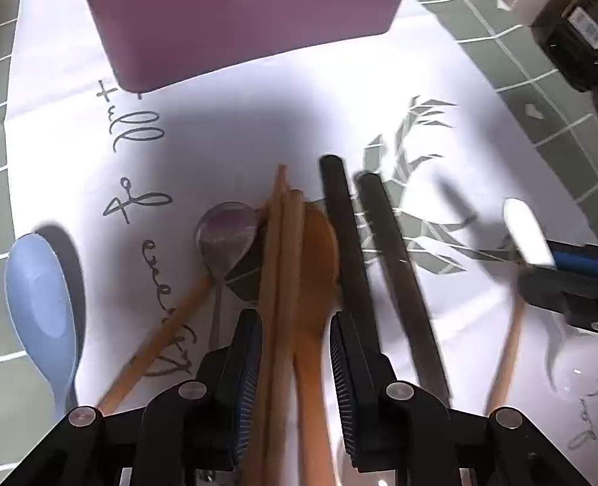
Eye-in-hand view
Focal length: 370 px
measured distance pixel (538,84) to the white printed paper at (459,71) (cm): 7.5
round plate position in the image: round plate not found
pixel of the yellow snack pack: yellow snack pack not found
